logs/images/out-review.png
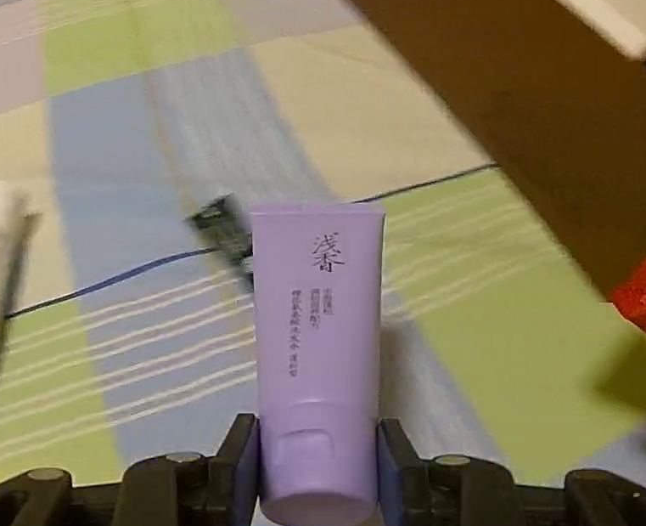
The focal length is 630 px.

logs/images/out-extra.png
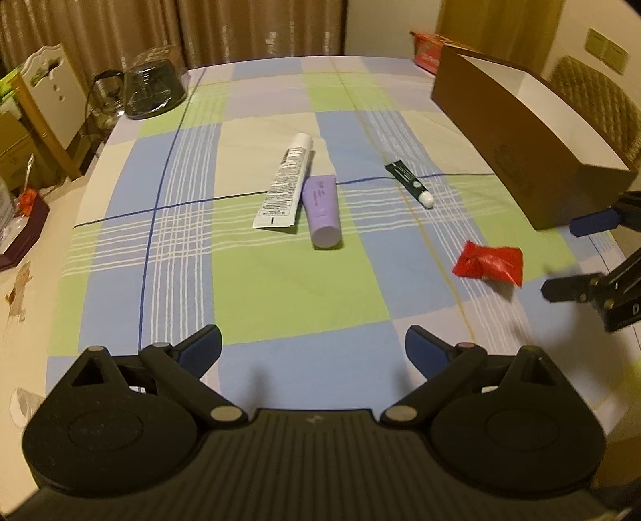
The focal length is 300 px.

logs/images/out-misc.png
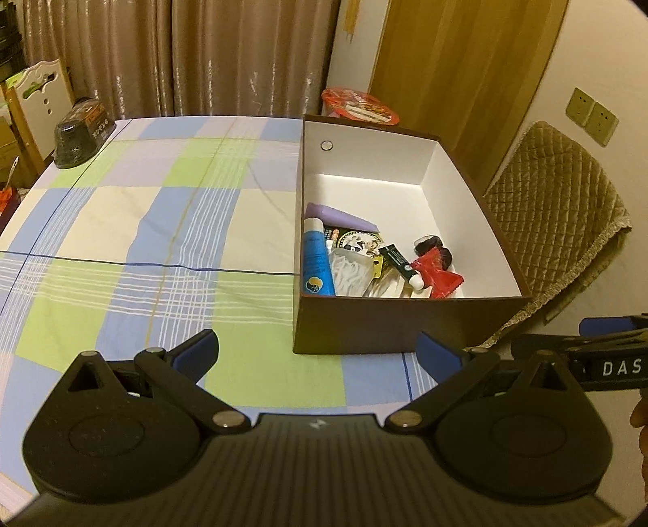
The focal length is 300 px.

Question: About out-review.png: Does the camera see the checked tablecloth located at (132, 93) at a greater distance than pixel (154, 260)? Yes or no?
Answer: yes

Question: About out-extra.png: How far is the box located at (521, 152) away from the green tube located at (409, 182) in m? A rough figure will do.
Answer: 0.17 m

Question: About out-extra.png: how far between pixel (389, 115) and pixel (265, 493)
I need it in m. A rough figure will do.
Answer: 0.50 m

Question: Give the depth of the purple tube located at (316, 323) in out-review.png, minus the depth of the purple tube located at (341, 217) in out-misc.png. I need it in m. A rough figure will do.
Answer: -0.28 m

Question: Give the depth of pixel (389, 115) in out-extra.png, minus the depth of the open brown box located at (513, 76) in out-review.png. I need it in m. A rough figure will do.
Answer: 0.13 m

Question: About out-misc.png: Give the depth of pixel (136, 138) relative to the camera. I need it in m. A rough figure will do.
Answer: 0.56 m

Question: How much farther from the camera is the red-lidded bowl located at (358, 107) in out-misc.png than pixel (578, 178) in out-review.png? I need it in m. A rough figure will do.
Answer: 0.26 m

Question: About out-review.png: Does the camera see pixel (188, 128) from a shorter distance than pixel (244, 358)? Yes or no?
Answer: no

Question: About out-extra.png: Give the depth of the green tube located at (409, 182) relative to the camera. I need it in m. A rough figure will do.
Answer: 0.33 m

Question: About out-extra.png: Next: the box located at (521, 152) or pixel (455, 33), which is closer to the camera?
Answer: the box located at (521, 152)

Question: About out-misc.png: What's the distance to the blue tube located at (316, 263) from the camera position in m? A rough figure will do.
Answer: 0.33 m

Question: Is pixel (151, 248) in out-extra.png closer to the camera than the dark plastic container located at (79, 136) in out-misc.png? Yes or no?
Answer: yes

